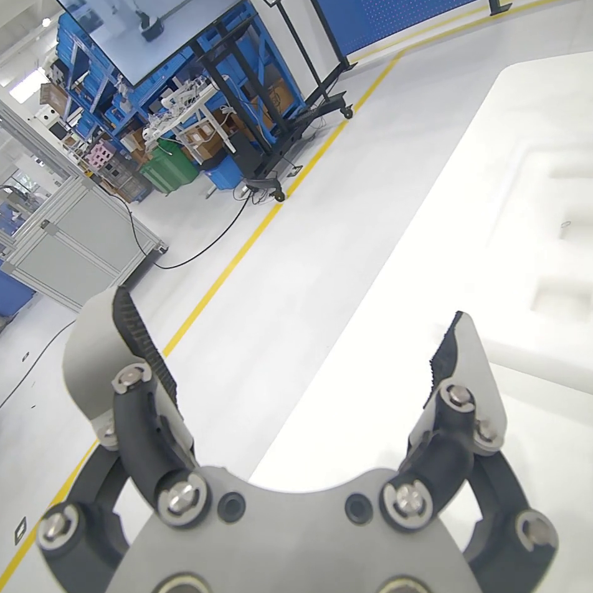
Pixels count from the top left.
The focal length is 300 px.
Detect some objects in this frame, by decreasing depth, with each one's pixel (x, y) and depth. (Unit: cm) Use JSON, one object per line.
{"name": "cardboard box", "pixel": [51, 94], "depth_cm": 429.9}
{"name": "cardboard box", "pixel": [133, 141], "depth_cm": 427.7}
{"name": "blue storage rack", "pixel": [90, 85], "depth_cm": 400.9}
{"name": "green plastic bin", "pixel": [168, 169], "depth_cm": 392.8}
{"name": "blue plastic bin", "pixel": [227, 175], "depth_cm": 276.7}
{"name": "cardboard box", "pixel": [280, 94], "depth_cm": 275.6}
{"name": "cardboard box", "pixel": [207, 142], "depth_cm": 274.1}

